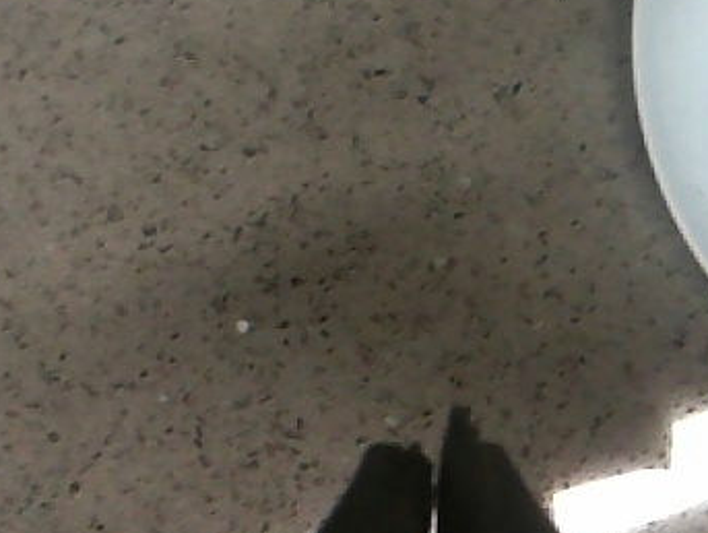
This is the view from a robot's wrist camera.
**Could you estimate how far the spot at pixel column 500, row 416 is from the camera? In cm, please.**
Approx. 23.9 centimetres.

**Work out how far the spot at pixel column 671, row 364 is from the camera's viewpoint. In cm, please.**
Approx. 23.5 centimetres.

**Does the spot at pixel column 372, row 259 sit beyond the 50 centimetres mark from the camera? (yes/no)**
No.

**I'd like the distance from the camera to the spot at pixel column 655, row 321. In cm, please.**
Approx. 23.6 centimetres.

**Depth to the spot at pixel column 550, row 263, please. In cm, please.**
Approx. 24.0 centimetres.

**Camera distance of the spot at pixel column 314, row 191? In cm, please.**
Approx. 24.8 centimetres.

